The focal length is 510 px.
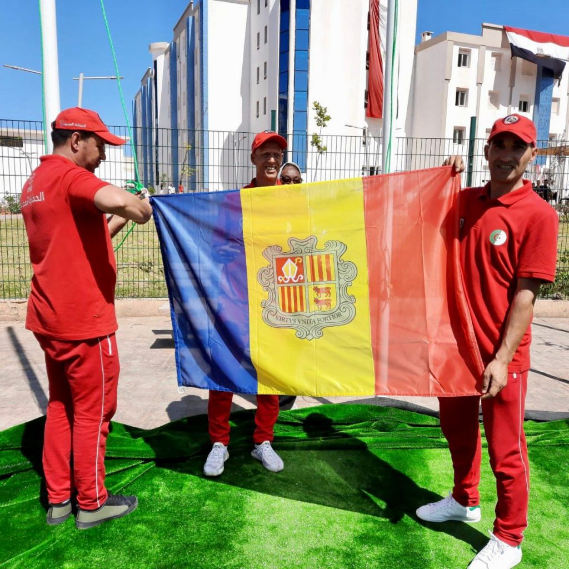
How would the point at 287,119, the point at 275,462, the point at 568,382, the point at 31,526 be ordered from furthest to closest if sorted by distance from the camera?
the point at 287,119 > the point at 568,382 > the point at 275,462 > the point at 31,526

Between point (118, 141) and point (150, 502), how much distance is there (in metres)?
2.05

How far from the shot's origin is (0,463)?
3.20 m

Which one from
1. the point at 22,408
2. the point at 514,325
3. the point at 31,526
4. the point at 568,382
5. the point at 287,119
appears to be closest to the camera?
the point at 514,325

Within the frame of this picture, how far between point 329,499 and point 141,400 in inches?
84.7

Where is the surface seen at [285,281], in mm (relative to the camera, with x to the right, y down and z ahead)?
(8, -15, 2963)

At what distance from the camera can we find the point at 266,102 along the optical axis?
40.4 meters

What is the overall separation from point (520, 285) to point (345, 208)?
105 centimetres

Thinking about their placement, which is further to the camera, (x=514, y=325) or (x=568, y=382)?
(x=568, y=382)

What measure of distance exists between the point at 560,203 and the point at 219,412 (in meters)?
7.87

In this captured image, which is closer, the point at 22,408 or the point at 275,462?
the point at 275,462

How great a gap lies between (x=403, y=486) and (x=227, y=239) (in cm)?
190

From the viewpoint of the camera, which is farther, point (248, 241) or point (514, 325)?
point (248, 241)

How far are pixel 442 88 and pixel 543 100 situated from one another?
929cm

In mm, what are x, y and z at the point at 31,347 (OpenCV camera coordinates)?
(-2964, 739, 5945)

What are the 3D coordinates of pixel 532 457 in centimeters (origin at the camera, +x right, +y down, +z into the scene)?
(173, 121, 354)

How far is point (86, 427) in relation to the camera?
2.63 metres

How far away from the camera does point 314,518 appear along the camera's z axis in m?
2.88

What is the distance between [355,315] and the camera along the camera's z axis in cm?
289

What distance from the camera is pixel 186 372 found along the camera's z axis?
10.4 ft

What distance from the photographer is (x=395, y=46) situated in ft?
14.5

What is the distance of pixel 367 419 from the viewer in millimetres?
4102

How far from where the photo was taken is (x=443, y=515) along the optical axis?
2830 millimetres
